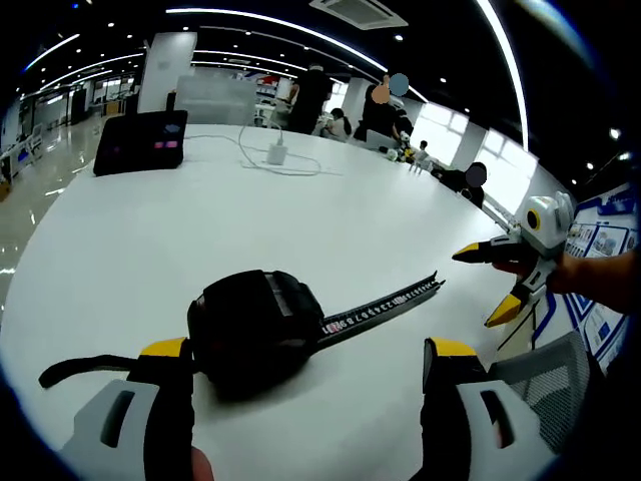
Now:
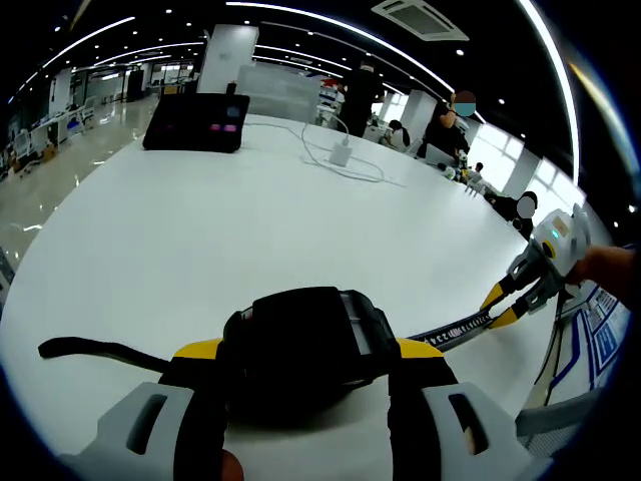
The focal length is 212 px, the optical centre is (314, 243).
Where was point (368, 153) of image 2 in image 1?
[305, 148]
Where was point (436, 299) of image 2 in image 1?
[377, 273]
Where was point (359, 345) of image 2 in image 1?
[281, 309]
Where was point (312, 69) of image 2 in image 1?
[251, 68]
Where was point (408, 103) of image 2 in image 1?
[348, 91]
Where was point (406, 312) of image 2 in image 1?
[348, 288]
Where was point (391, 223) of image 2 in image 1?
[328, 212]
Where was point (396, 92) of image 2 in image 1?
[335, 82]
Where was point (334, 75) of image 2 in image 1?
[272, 72]
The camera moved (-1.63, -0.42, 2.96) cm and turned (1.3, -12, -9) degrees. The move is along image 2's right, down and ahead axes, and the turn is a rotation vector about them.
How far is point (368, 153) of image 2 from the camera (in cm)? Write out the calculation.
In image 1: (305, 148)
Lens distortion: too large to triangulate
Estimated depth ≈ 73.5 cm
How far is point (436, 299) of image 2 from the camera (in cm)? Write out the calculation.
In image 1: (377, 273)
Lens distortion: too large to triangulate
Estimated depth ≈ 22.9 cm
